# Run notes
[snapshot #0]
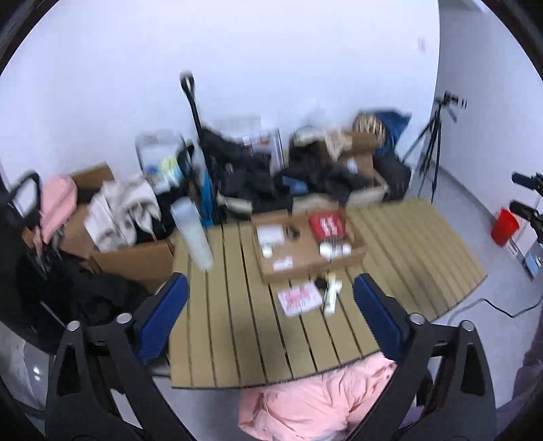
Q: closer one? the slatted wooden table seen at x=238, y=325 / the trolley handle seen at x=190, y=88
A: slatted wooden table
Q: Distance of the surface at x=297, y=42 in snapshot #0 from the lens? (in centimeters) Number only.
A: 77.7
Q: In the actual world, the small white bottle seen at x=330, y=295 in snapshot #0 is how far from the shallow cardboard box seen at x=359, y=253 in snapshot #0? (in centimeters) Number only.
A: 15.0
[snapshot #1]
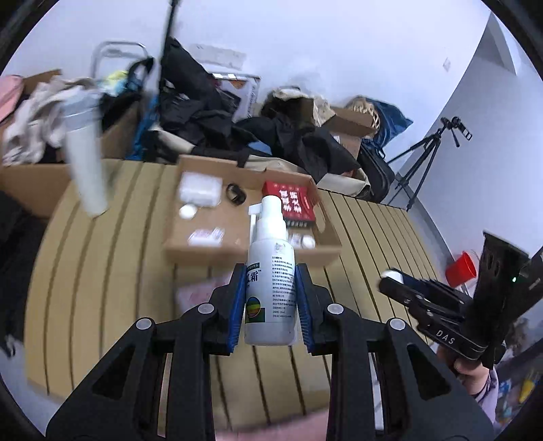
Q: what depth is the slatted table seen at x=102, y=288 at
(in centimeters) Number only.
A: 23.0
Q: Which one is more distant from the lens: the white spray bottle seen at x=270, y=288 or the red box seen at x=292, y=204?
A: red box
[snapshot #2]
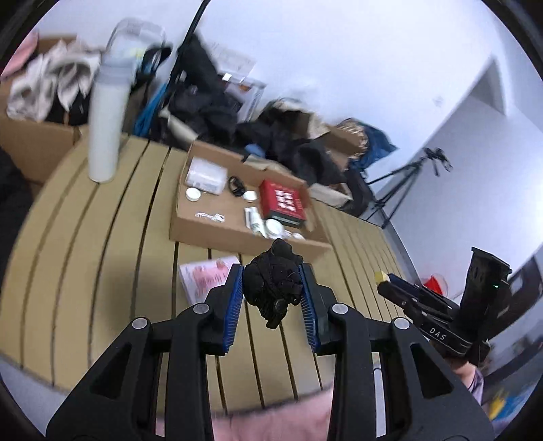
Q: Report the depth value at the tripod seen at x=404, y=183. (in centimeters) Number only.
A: 116.9
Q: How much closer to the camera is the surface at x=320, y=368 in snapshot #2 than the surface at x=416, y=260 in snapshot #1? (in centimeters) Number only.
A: 28.3
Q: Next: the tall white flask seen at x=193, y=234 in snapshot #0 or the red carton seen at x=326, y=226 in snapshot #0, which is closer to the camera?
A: tall white flask
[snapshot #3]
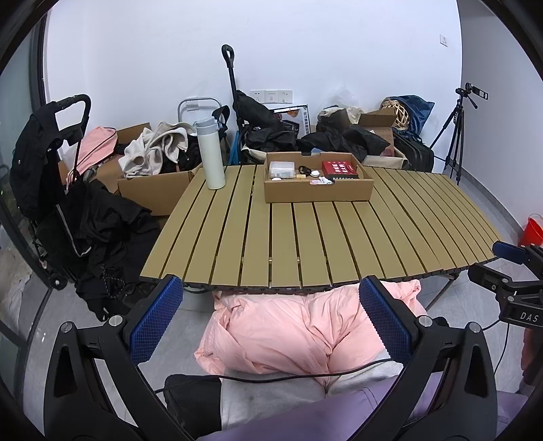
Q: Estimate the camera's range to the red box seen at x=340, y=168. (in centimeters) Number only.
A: 66.4
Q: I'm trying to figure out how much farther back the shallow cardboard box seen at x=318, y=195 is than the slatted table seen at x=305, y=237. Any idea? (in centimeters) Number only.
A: 9.1
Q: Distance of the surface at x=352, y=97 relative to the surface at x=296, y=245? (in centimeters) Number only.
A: 106.4
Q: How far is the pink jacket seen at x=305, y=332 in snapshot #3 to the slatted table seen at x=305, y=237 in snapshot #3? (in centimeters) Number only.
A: 23.1
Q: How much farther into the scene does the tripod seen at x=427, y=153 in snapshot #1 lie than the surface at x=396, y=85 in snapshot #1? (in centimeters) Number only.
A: 12.8
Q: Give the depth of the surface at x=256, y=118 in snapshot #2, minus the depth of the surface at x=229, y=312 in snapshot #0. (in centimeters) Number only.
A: 44.1
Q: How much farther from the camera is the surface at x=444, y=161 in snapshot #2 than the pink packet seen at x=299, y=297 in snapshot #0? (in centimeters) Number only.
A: 46.0
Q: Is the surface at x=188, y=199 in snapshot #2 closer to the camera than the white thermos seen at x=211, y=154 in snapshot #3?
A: yes
